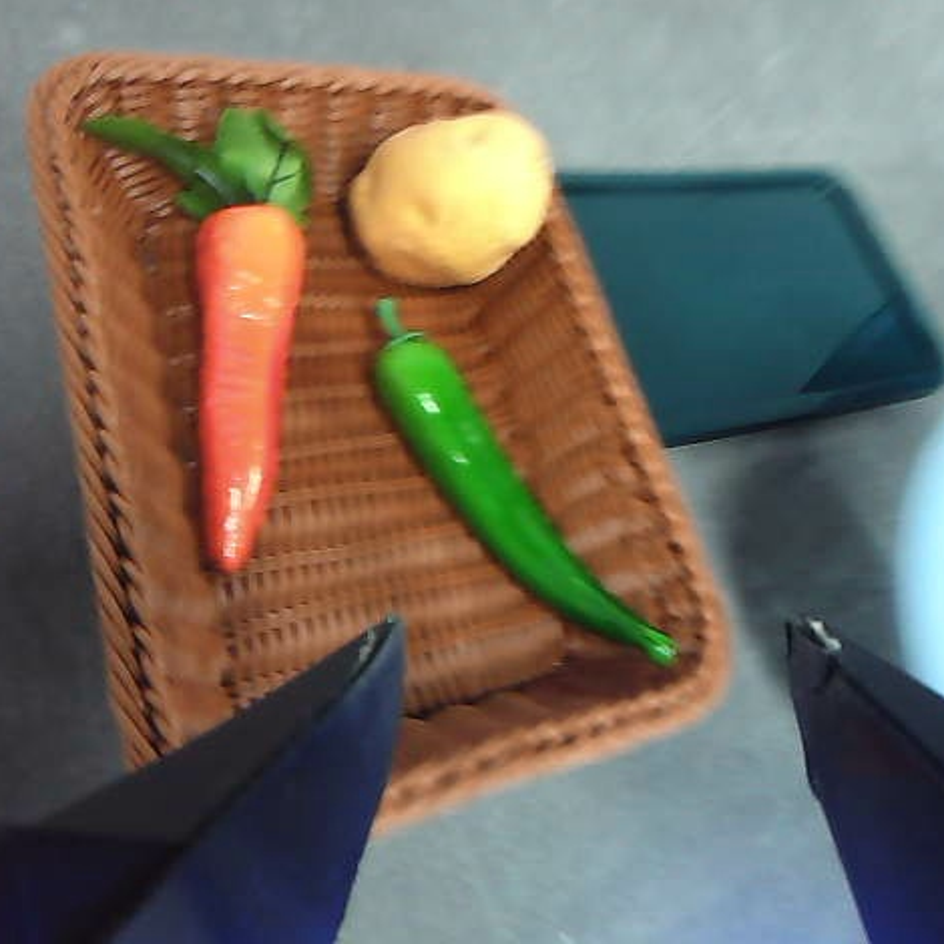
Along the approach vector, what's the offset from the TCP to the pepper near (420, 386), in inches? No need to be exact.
about 9 inches
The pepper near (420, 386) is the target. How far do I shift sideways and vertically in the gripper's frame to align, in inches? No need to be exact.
left: 3 inches, then down: 1 inch
